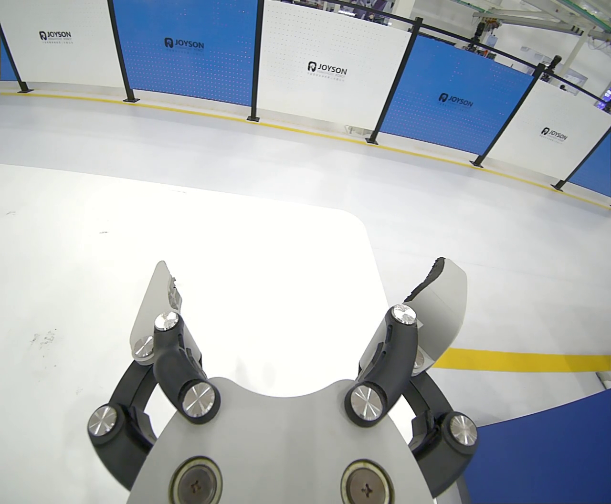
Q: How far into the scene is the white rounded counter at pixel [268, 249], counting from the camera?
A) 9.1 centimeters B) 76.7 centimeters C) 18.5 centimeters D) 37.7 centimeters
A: D)
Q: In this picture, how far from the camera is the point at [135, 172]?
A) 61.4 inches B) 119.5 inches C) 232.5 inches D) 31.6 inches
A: A)
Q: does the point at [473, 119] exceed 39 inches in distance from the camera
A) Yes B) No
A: A)
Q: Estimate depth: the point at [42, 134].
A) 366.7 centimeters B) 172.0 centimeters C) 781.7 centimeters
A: B)
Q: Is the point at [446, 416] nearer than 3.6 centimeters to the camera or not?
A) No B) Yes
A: A)
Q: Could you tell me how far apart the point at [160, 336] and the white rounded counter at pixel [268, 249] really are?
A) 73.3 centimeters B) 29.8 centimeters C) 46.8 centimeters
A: B)
